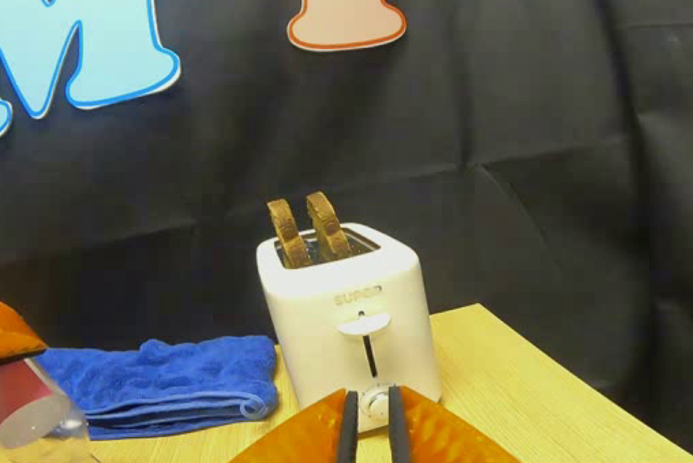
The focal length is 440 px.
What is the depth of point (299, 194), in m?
0.521
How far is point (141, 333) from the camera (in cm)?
48.2
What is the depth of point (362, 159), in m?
0.537
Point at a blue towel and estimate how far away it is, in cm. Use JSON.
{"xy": [163, 389], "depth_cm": 36.6}
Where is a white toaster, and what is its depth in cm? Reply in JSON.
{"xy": [349, 314], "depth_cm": 29.9}
